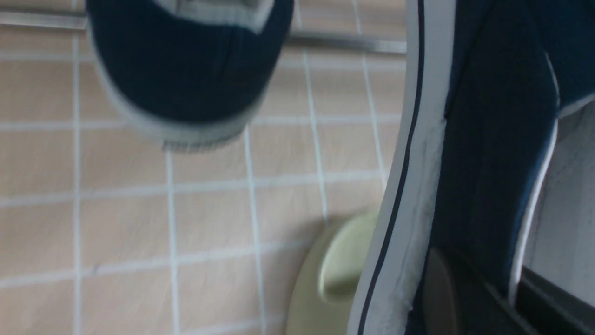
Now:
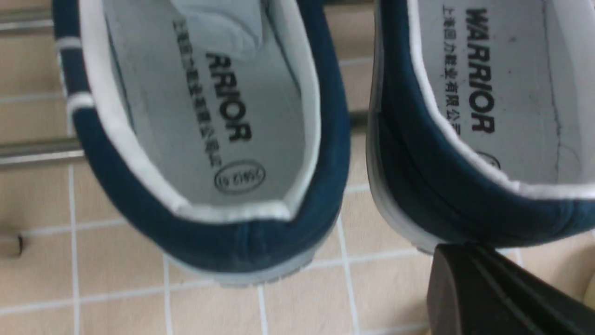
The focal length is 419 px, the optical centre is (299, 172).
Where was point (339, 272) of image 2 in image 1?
[244, 194]
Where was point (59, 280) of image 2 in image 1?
out of view
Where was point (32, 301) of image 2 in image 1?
out of view
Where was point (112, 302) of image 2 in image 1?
[15, 206]
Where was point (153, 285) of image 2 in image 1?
[62, 192]
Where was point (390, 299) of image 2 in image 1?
[286, 218]
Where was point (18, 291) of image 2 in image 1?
out of view
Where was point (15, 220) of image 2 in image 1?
out of view
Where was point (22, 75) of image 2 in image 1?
out of view
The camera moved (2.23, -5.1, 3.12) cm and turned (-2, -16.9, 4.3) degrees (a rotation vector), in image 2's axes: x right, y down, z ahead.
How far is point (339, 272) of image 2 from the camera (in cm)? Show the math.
Match in image 1: (244, 194)
Lens distortion: small
Corrected for the turn = (244, 194) rotated by (2, 16.9, -4.3) degrees = (370, 179)
Disparity in y = 179 − 272 = -93 px
Pixels from centre = 179 − 172 = 7 px
Depth = (focal length × move down − pixels from centre × move ahead) ÷ disparity = (419 × (-5.1) − 7 × 3.12) ÷ (-93) = (-2136.9 − 21.84) ÷ (-93) = -2158.74 ÷ (-93) = 23.2 cm
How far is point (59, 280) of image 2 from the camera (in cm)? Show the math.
Match in image 1: out of view, so can't triangulate
Depth by eye ≈ 22.4 cm
